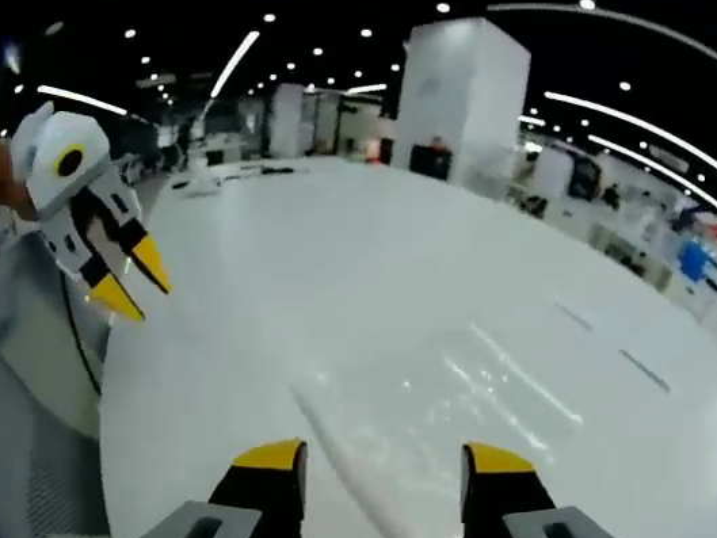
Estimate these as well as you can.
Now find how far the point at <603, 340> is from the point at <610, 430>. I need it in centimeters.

17.9 centimeters

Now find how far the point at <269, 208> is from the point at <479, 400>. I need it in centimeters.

59.3 centimeters

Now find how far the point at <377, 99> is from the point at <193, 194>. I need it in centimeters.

495.8 centimeters

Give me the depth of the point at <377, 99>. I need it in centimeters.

467.9 centimeters

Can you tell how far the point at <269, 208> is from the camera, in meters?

0.645 meters

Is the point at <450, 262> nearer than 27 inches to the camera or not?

Yes

